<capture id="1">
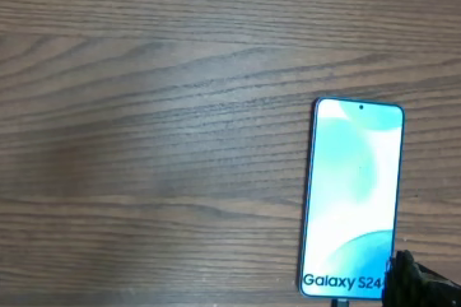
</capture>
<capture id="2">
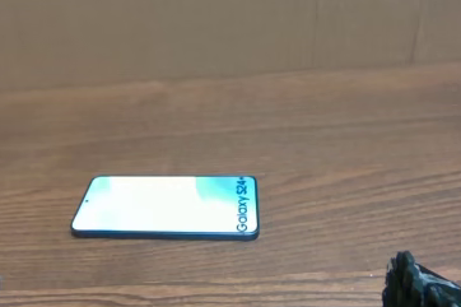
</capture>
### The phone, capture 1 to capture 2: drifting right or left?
left

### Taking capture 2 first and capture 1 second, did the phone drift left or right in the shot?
right

